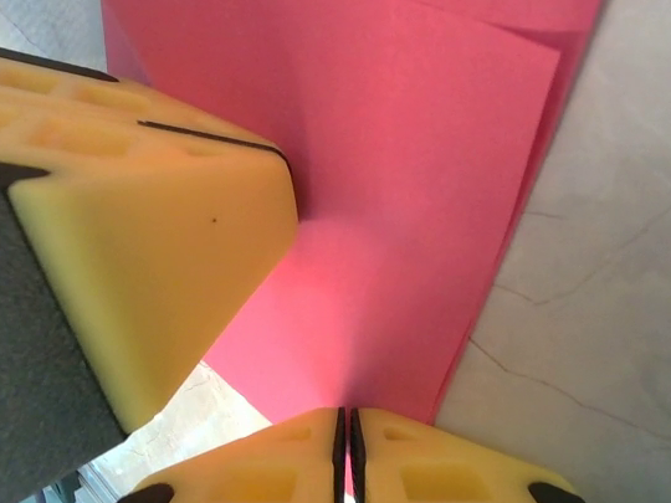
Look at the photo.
Query: Where along the depth axis is point (220, 301), counting from the camera in cm? Round it. Return JSON.
Result: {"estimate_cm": 7}
Query: what depth is point (516, 491) at
(Unit: cm) Round it. Return JSON.
Result: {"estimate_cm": 6}
Query: From where the camera is, is point (295, 369) the more distant one compared to point (406, 113)? Return JSON.
Result: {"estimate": true}
Query: Give the depth of point (539, 422) relative to the camera. (Unit: cm) Round it. Return JSON.
Result: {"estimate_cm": 7}
Query: Range to point (450, 416) in cm? Round it. Return JSON.
Result: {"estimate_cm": 8}
